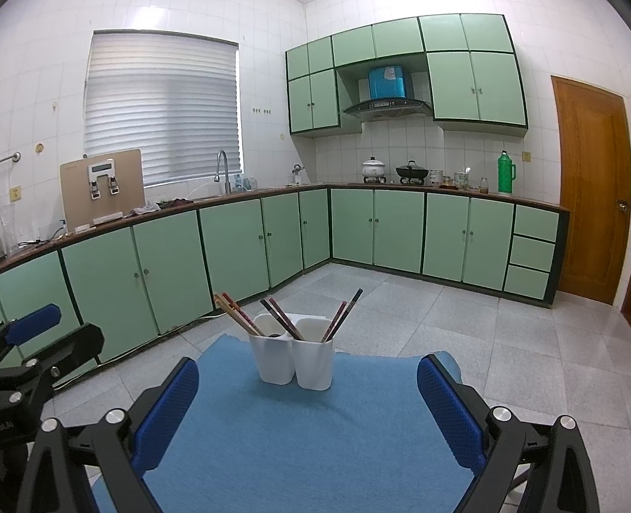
| point (199, 204) observed depth (cm) | 151 |
| distance camera to point (411, 245) (cm) | 218 |
| greater camera distance (point (513, 240), point (316, 127)) | point (316, 127) |
| point (366, 186)/point (442, 217) farther from lens | point (366, 186) |
| measured distance point (411, 245) to point (513, 240) (cm) | 86 |
| point (423, 125) / point (316, 127) distance (cm) | 106 |
| depth reading for point (423, 125) (cm) | 229 |
